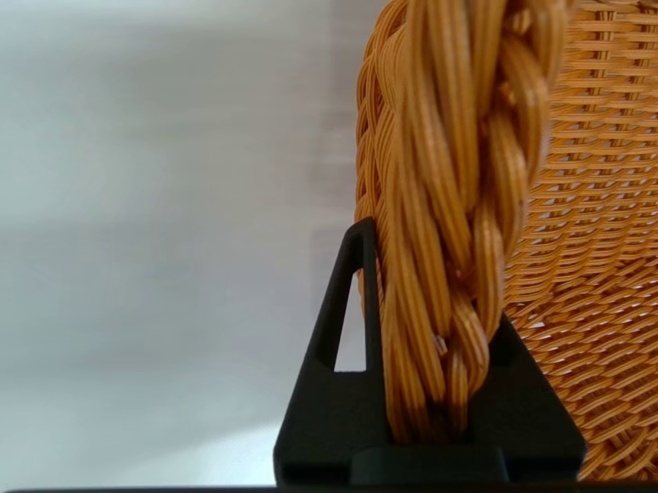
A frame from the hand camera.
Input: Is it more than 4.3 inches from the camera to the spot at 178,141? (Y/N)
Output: Y
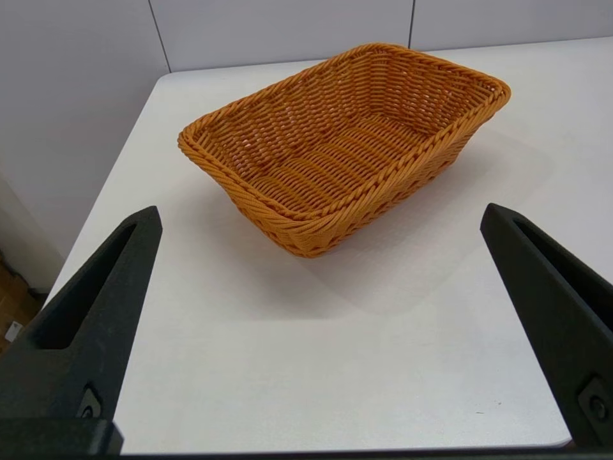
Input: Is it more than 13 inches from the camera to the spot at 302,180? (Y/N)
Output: Y
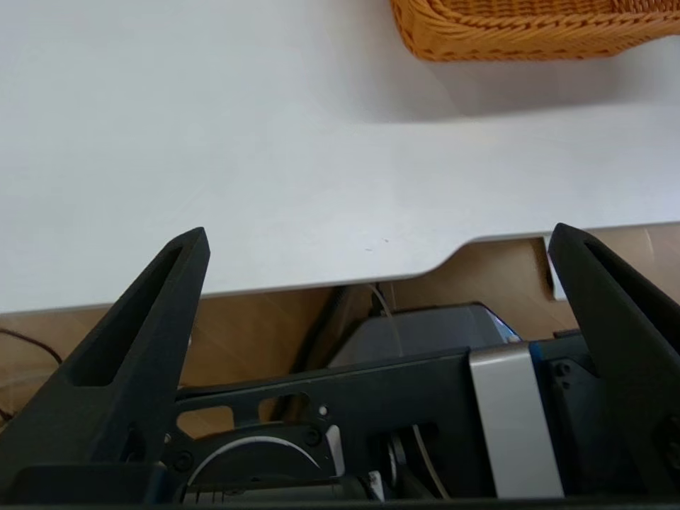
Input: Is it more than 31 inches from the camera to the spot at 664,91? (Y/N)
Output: N
